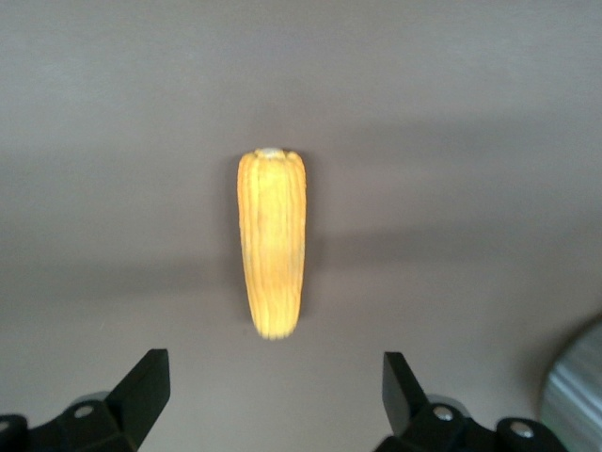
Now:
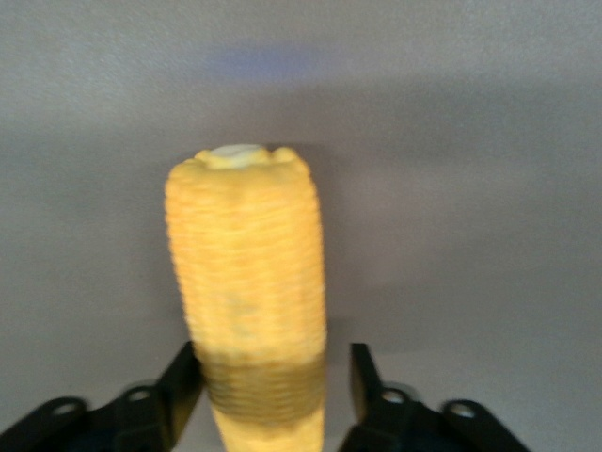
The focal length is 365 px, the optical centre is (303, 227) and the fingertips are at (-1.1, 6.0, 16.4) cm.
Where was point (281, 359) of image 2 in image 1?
[280, 250]
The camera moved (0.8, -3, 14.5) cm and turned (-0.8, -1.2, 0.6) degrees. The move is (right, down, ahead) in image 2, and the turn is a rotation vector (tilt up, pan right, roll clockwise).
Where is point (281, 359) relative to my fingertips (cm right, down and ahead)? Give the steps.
In image 1: (280, 250)
Lens distortion: small
Without the rotation = (280, 250) rotated by (0.8, 1.2, -0.6) degrees = (288, 245)
Shift in y = 245 - 359 = -114 px
Pixels from centre = 245 - 227 = 18 px
Depth = (focal length × move down - pixels from centre × move ahead) / shift = (365 × (-3) - 18 × 14.5) / (-114) = (-1095 - 261) / (-114) = -1356 / (-114) = 11.9 cm
Right of the camera = (x - centre x) × depth / focal length = (281 - 303) × 11.9 / 365 = -0.7 cm
Down from the camera = (y - centre y) × depth / focal length = (359 - 227) × 11.9 / 365 = 4.3 cm
Offset = (right, down, depth) - fingertips = (-0.7, 4.3, 11.9) - (-1.1, 6.0, 16.4) = (0.4, -1.7, -4.5) cm
Between the fingers? no
